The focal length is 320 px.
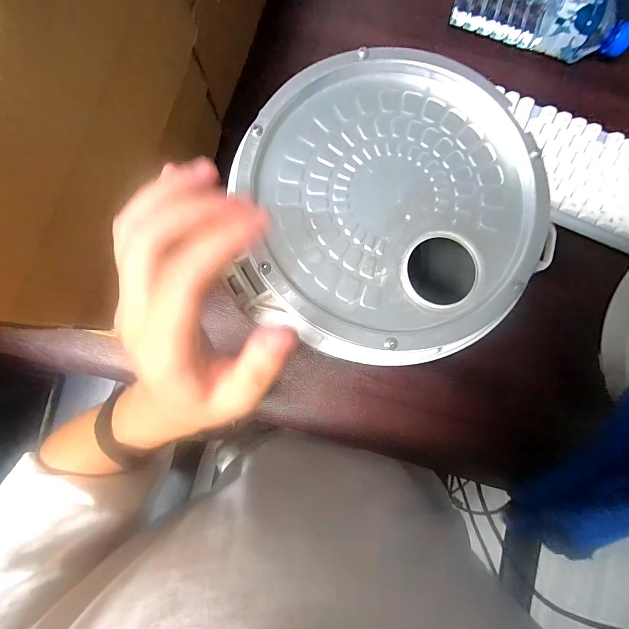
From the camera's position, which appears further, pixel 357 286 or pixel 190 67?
pixel 190 67

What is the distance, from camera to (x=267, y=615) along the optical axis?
16.8 cm

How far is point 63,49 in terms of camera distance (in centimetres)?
17.0

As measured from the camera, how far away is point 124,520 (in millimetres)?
244

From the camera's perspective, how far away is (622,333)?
31.0cm

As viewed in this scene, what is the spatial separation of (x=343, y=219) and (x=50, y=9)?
0.181 meters

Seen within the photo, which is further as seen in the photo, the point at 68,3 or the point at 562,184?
the point at 562,184

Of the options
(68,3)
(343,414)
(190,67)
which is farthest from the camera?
(343,414)

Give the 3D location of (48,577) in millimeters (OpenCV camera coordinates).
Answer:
(-160, 158, 192)

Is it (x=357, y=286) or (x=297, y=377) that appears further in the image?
(x=297, y=377)

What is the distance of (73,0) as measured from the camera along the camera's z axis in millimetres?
168

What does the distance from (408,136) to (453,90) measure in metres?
0.041

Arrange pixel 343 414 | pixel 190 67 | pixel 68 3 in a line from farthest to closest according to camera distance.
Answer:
pixel 343 414 → pixel 190 67 → pixel 68 3

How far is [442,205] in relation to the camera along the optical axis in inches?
7.86

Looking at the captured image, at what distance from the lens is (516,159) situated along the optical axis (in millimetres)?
199

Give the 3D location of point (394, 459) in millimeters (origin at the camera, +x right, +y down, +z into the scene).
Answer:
(92, 167, 366)

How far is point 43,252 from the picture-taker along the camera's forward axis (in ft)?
0.632

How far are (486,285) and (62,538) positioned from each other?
0.323 meters

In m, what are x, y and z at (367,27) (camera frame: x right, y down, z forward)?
(0.070, -0.379, 0.421)

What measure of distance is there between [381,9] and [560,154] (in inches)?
11.46

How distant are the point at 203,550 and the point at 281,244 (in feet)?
0.656

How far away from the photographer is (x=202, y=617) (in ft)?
0.551

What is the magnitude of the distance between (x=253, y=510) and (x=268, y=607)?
0.068 metres
